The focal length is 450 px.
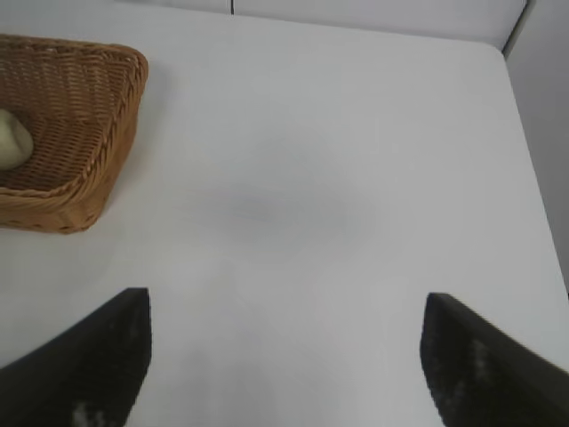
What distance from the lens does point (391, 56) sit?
24.63 inches

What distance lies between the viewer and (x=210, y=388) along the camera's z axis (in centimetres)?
33.3

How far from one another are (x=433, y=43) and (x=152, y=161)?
42.8 centimetres

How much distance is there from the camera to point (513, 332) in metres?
0.364

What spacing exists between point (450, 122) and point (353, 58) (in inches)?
6.57

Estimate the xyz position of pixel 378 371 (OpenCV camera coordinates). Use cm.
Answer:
(6.8, 12.6, 34.4)

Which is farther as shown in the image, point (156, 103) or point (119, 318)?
point (156, 103)

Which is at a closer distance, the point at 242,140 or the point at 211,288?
the point at 211,288

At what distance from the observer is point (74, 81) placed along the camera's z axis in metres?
0.458

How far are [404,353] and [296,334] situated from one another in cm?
8.4

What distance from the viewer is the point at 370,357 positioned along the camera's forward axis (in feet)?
1.151

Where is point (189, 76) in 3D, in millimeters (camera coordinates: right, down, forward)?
(-125, -160, 583)

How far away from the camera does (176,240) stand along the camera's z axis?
0.418 metres

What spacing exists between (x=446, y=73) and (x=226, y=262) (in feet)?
1.303

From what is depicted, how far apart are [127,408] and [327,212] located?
34.7 cm

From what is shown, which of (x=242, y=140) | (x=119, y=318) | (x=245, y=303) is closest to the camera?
(x=119, y=318)

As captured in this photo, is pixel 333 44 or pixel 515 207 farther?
pixel 333 44

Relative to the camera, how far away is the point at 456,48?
64.2cm

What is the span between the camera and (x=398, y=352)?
1.159 ft

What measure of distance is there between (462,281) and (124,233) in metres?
0.305

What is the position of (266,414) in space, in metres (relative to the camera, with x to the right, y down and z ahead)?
(-0.015, 0.149, 0.323)

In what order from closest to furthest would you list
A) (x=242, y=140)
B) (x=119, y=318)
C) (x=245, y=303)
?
(x=119, y=318) → (x=245, y=303) → (x=242, y=140)

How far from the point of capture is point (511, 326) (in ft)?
1.203
